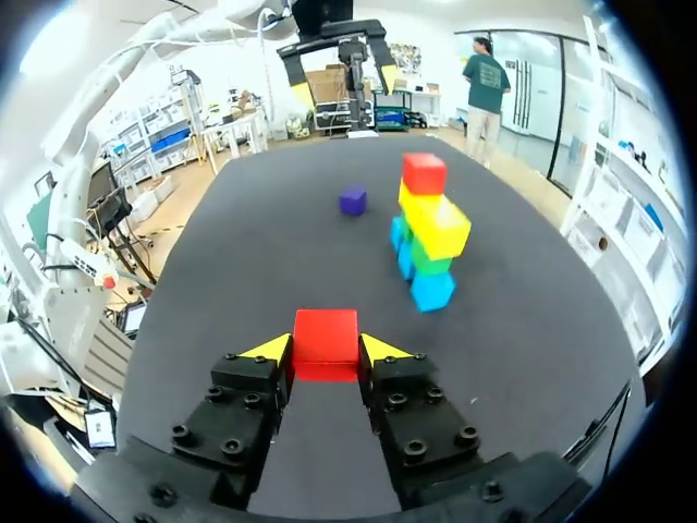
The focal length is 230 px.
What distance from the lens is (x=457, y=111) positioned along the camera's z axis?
3778mm

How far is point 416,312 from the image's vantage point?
20.7cm

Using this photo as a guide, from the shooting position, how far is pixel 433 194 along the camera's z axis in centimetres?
18.6

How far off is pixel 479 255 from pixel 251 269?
0.945 feet

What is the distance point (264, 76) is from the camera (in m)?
2.945

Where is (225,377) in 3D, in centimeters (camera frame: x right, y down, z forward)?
(-3.5, 4.1, 6.1)

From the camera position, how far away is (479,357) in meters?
0.161

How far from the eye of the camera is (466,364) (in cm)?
15.9

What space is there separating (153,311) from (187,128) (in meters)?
4.515

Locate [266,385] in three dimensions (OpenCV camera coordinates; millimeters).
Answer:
(-21, 42, 62)

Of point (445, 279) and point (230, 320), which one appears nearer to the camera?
point (445, 279)

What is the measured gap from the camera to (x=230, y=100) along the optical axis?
1.593 metres

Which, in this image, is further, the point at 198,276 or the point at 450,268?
the point at 198,276

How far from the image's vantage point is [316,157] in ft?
1.760

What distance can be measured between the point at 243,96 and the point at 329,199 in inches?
84.37

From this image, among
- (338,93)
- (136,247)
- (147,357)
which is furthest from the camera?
(338,93)

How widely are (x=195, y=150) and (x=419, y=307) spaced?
14.724 ft

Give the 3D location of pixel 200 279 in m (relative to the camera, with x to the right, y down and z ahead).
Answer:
(-0.170, 0.034, 0.261)

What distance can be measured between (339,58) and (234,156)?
172.4 centimetres

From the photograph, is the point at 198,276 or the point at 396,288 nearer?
the point at 396,288

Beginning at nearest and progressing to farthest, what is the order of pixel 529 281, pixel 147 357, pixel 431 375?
pixel 431 375 → pixel 147 357 → pixel 529 281

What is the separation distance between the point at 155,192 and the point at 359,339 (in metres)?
3.254

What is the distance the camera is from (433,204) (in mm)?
179
